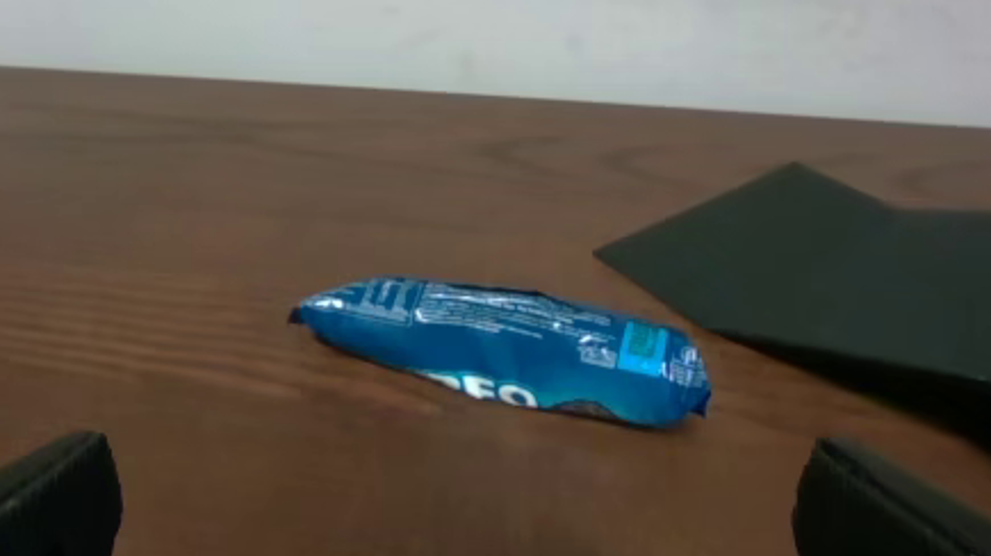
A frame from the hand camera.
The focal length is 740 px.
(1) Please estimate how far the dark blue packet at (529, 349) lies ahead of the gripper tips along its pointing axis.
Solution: I'd say 18.4 centimeters.
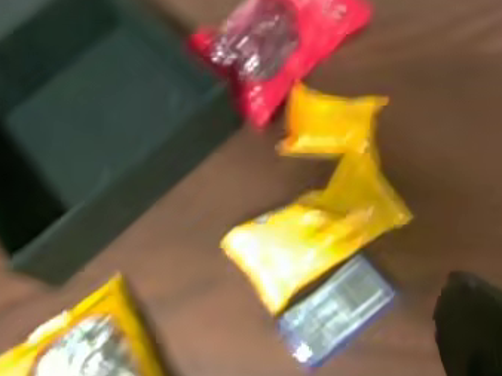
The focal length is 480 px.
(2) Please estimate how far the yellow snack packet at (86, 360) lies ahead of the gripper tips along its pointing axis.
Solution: I'd say 16.3 centimeters.
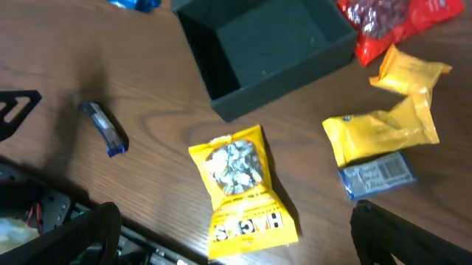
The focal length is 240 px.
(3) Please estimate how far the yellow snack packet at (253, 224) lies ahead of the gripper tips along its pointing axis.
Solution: I'd say 15.6 centimeters.
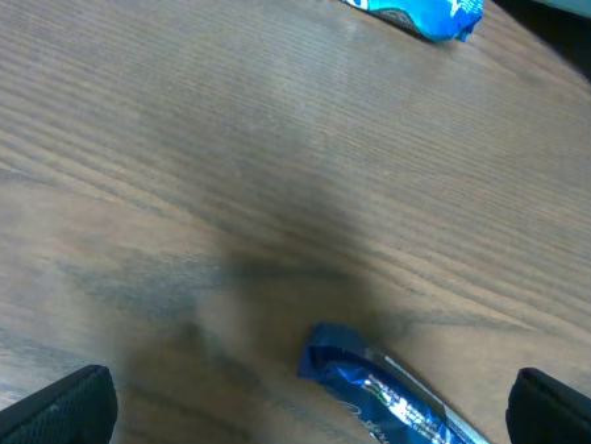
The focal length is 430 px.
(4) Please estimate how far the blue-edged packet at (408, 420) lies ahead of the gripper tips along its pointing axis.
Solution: I'd say 5.8 centimeters.
